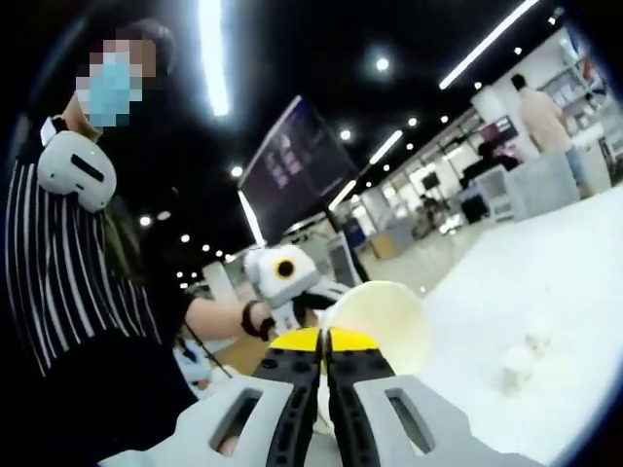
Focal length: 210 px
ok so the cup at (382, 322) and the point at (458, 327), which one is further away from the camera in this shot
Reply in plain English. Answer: The point at (458, 327) is further.
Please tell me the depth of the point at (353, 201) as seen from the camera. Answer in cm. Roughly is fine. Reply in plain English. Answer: It's about 598 cm away.
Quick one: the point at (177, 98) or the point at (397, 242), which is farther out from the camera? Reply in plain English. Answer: The point at (397, 242) is the farther one.
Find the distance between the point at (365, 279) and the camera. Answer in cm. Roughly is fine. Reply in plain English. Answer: 82 cm or so.
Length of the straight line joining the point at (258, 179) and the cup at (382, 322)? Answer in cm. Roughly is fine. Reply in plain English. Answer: Best guess: 84 cm.
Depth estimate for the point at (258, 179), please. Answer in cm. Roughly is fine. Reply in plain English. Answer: 84 cm or so.
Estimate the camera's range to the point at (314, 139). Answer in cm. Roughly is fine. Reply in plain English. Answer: Looks like 60 cm.
